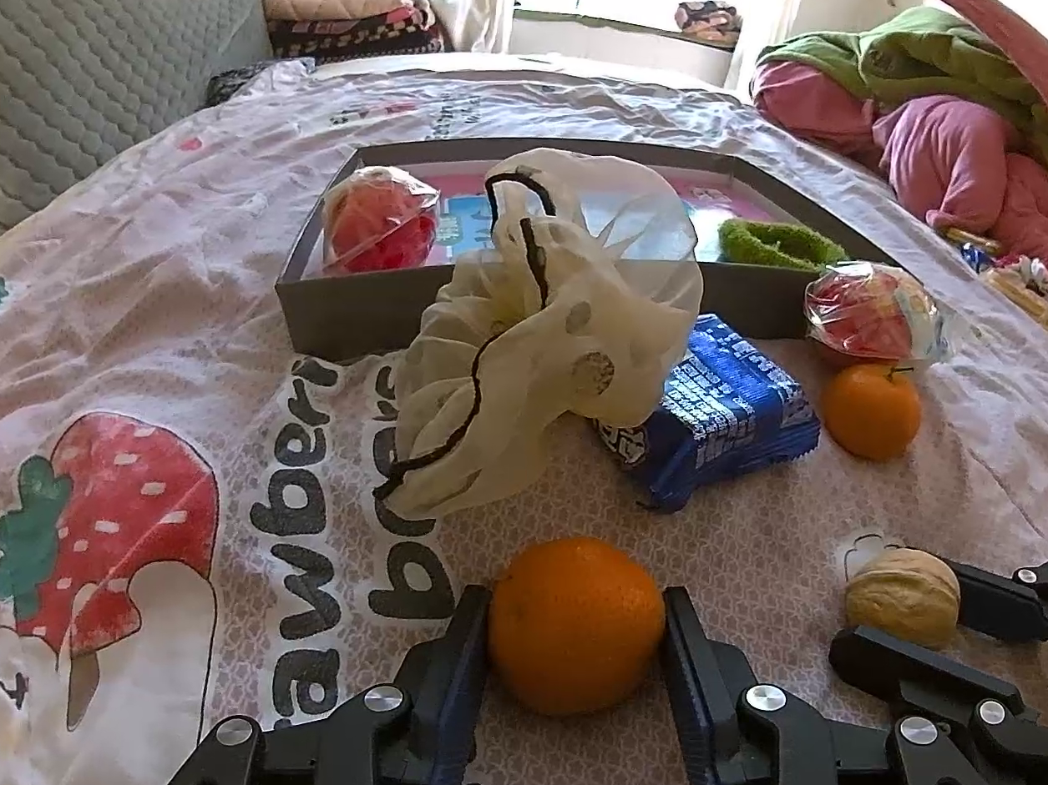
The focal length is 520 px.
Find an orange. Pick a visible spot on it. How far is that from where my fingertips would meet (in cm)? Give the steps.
Where the fingertips would meet: pixel (580, 601), depth ≈ 13.1 cm
Orange: pixel (577, 623), depth ≈ 9.7 cm
Forward = object depth − fingertip depth = 9.7 − 13.1 = -3.4 cm
Right of the fingertips ≈ 0.0 cm
Down from the fingertips ≈ -0.5 cm
Total distance = √(forward² + right² + down²) = √((-3.4)² + 0.0² + (-0.5)²) = 3.4 cm
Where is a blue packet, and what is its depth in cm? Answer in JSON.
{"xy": [715, 409], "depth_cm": 13.4}
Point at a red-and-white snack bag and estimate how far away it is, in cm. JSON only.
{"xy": [873, 313], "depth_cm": 16.6}
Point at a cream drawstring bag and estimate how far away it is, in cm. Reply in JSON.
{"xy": [539, 346], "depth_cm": 9.4}
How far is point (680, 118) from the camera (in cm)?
60.8
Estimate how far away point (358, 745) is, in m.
0.07
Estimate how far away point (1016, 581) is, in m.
0.12
